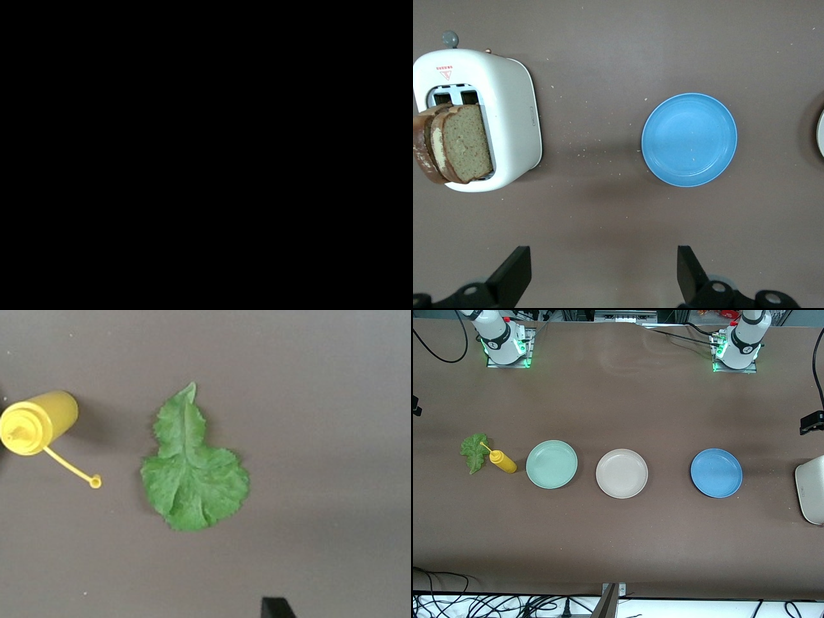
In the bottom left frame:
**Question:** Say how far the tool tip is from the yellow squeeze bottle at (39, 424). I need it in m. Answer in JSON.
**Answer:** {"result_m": 0.277}

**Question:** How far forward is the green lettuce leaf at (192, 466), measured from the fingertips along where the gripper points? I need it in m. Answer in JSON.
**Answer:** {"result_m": 0.394}

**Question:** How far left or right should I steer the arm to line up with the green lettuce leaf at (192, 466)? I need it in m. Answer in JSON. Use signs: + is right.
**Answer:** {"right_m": 0.059}

